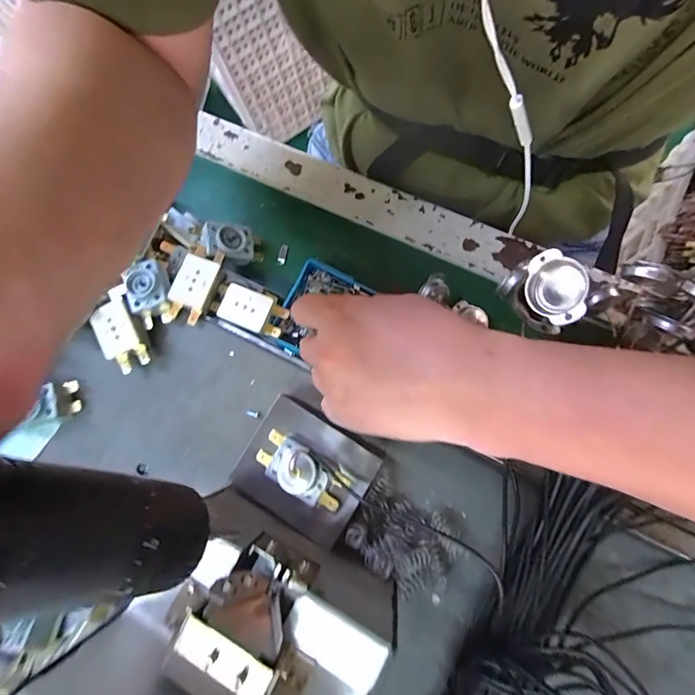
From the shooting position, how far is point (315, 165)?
1.165 feet

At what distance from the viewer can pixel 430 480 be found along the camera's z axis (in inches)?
11.07

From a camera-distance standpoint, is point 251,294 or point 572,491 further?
point 251,294

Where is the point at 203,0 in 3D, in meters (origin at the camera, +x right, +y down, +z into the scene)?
(-0.079, -0.191, 0.226)

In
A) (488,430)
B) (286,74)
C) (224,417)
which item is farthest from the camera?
(286,74)

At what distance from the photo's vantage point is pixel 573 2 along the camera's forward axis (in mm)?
181

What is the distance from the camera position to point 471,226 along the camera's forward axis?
1.081 feet

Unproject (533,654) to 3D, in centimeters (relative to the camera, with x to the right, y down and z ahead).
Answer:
(9.7, 16.0, 21.4)

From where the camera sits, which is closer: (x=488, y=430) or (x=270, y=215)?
(x=488, y=430)

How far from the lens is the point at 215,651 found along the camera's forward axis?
0.582 feet

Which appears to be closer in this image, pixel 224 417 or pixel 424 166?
pixel 224 417

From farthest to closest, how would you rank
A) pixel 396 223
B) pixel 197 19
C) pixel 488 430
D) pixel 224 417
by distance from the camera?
pixel 396 223 > pixel 224 417 > pixel 197 19 > pixel 488 430

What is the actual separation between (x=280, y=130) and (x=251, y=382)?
97.5cm

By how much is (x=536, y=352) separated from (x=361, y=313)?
8.7 cm

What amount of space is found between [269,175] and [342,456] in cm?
24.9

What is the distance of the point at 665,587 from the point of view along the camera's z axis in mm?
256

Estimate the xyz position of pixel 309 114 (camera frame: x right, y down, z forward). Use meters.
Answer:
(-0.100, -0.618, 1.090)

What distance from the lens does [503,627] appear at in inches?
9.06

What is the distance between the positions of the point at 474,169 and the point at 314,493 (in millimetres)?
278

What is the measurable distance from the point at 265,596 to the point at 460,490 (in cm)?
14.2

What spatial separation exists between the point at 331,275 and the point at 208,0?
0.178m

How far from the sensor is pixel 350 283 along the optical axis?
0.317 m

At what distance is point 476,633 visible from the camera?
0.245m
